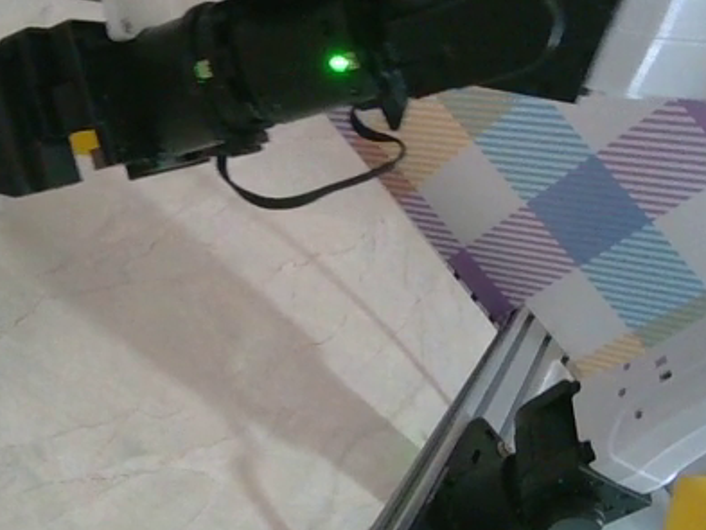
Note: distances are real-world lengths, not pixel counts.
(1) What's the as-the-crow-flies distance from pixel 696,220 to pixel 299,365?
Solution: 427 mm
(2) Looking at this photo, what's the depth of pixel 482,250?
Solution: 805 mm
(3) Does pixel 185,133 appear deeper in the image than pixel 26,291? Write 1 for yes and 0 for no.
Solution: 0
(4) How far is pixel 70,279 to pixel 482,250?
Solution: 496 mm
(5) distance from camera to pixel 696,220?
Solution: 698 mm
